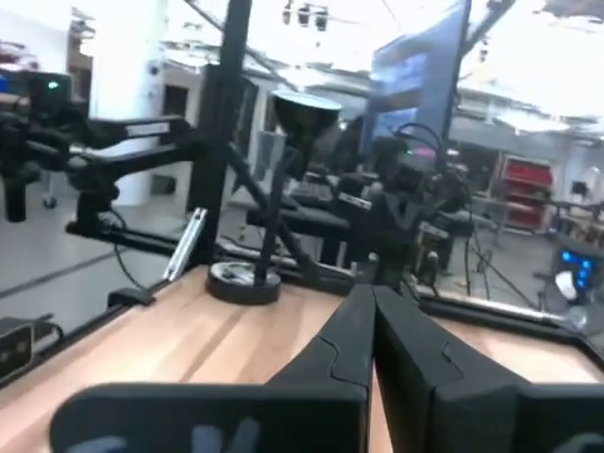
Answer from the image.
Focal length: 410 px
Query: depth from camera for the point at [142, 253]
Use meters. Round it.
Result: 0.81 meters
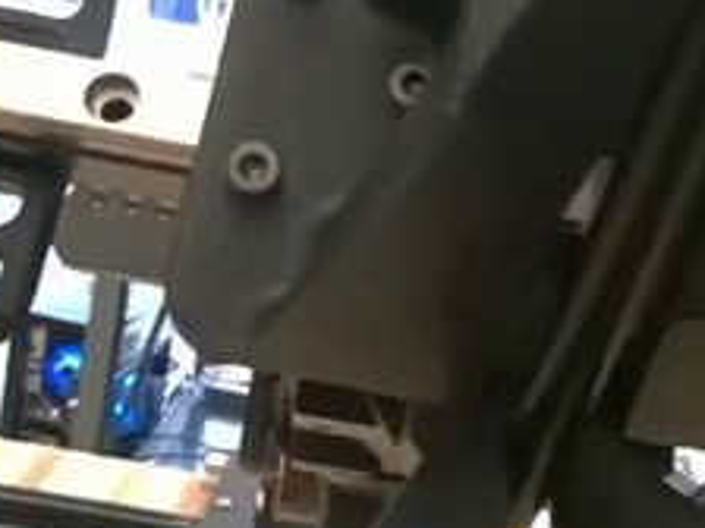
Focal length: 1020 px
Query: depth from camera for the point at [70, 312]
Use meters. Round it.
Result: 2.47 meters
